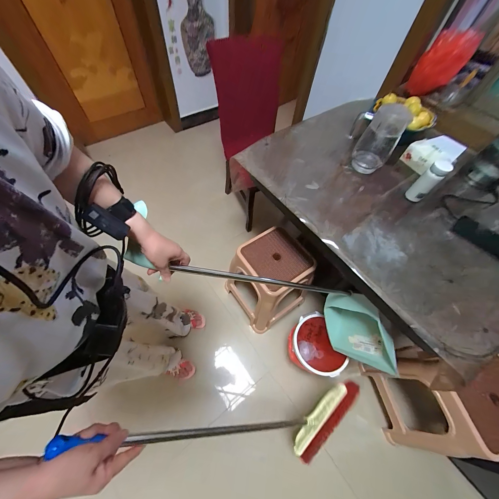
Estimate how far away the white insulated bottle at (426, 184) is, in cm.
71.7
